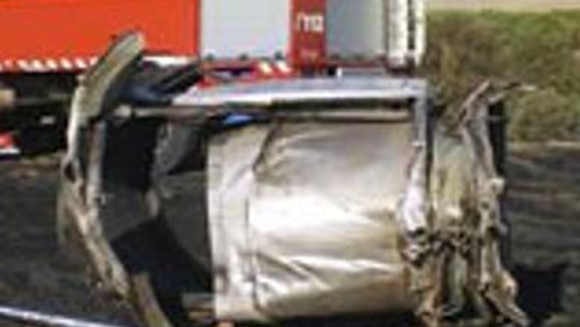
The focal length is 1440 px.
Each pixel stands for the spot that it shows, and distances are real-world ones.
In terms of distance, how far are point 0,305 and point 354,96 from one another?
8.76 feet

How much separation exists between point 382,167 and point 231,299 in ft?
3.45

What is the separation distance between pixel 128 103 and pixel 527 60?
2954 centimetres

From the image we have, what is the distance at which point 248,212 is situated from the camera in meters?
7.40

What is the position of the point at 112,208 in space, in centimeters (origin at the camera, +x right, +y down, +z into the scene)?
(-101, 26, 822)

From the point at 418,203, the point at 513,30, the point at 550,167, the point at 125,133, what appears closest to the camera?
the point at 418,203

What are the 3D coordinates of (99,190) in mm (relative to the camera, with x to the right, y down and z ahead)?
(-982, 138, 7412)

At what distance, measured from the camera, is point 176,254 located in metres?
8.89

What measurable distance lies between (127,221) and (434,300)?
88.2 inches

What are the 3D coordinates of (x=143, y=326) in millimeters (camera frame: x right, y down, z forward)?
(-766, 852, 7541)

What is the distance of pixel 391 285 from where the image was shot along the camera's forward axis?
7030 millimetres

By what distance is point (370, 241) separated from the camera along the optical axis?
23.2ft

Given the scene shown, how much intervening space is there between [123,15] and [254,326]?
1022 cm

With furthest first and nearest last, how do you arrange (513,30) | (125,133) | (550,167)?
(513,30)
(550,167)
(125,133)

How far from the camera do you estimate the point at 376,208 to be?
7.11 metres

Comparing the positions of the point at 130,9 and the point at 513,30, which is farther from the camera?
the point at 513,30

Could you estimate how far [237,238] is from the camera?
24.3 feet

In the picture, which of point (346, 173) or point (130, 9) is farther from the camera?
point (130, 9)

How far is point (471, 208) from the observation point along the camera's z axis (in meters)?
6.87

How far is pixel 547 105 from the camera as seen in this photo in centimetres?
2856

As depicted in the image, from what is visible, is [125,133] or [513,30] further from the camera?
[513,30]

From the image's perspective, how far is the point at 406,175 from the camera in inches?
278

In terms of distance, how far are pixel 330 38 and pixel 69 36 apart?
3363mm
